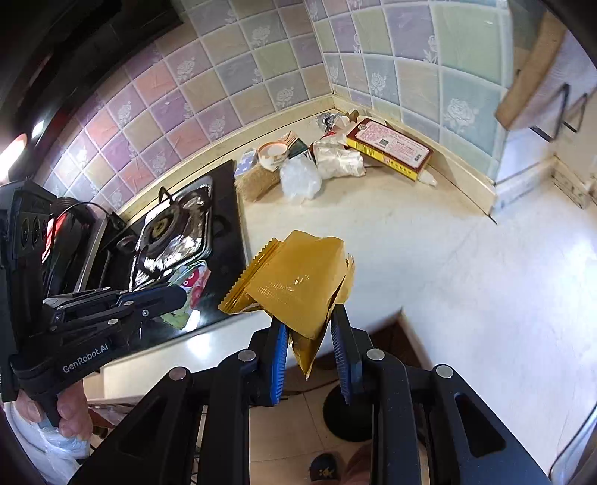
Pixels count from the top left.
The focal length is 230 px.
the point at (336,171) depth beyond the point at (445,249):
0.11 m
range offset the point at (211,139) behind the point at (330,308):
0.42 m
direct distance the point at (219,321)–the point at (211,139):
0.51 m
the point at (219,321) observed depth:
0.27 m
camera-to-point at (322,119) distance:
0.45 m
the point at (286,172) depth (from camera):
0.32 m
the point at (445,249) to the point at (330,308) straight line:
0.21 m
